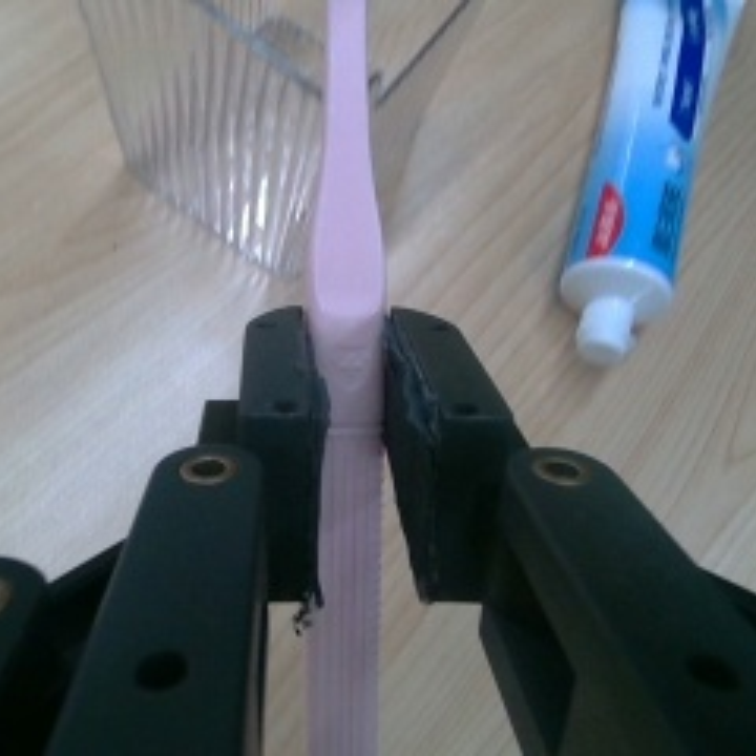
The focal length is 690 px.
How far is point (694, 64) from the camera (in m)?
0.274
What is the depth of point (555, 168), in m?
0.284
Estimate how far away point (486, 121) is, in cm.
28.6
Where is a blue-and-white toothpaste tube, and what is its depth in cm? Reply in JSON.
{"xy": [675, 33], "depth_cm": 28.0}
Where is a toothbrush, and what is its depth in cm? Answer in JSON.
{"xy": [344, 281], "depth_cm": 10.2}
